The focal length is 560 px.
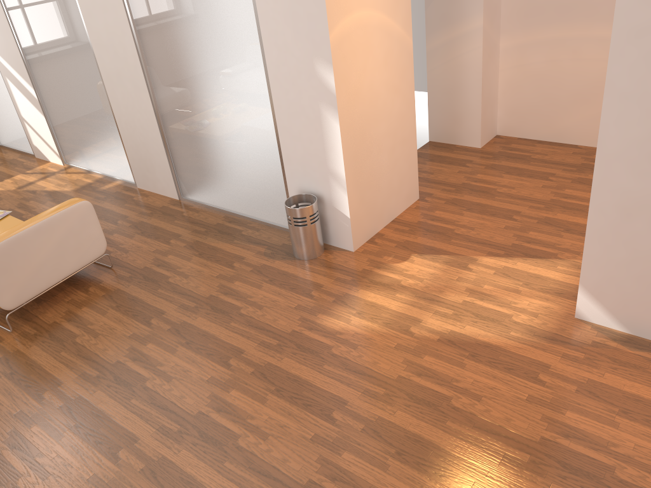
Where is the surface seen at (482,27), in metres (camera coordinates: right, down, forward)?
(1.45, -2.00, 5.21)

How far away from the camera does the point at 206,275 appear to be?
4337 millimetres

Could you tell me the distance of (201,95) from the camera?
4.65m

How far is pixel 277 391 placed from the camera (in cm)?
319

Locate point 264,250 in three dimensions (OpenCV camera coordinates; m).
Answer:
(-0.49, 0.05, 4.56)

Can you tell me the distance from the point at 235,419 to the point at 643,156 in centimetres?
247

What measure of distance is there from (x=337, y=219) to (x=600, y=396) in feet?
7.10

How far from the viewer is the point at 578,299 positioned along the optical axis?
3341mm

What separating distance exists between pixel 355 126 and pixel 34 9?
12.6 feet

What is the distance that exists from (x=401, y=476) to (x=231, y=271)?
2.22m

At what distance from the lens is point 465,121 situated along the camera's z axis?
227 inches

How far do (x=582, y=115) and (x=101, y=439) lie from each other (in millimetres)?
4940

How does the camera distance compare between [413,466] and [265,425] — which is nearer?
[413,466]

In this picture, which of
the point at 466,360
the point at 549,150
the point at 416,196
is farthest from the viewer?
the point at 549,150

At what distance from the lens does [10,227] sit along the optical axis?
518 cm

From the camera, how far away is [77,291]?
437 cm

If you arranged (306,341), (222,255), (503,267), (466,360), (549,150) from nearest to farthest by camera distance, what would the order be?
(466,360)
(306,341)
(503,267)
(222,255)
(549,150)

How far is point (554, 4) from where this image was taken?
5.11m

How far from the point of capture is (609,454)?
8.48 feet

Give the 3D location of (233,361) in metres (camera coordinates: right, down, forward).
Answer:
(-0.56, 0.72, 3.44)

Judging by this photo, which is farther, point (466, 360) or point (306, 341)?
point (306, 341)

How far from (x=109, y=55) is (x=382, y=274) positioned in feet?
10.8

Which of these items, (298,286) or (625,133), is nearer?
(625,133)
